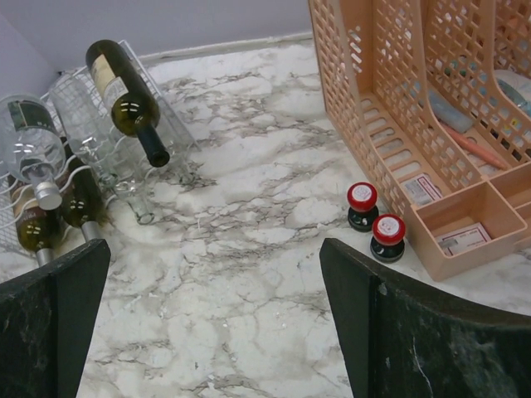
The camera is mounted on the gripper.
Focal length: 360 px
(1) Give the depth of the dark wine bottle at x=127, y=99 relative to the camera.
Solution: 527 mm
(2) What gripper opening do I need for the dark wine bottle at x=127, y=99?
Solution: 65 mm
